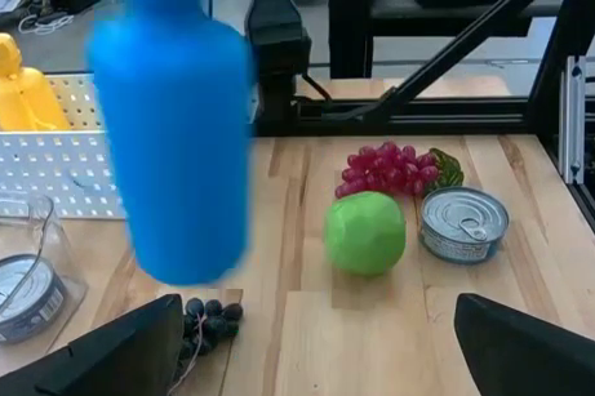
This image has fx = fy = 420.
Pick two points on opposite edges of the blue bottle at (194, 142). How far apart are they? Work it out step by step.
Physical size ≈ 6.2 cm
Edges: (109, 142), (248, 142)
Apparent size = 248 - 109 = 139 px
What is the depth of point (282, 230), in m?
0.477
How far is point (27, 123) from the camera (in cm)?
49.3
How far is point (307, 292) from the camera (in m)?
0.412
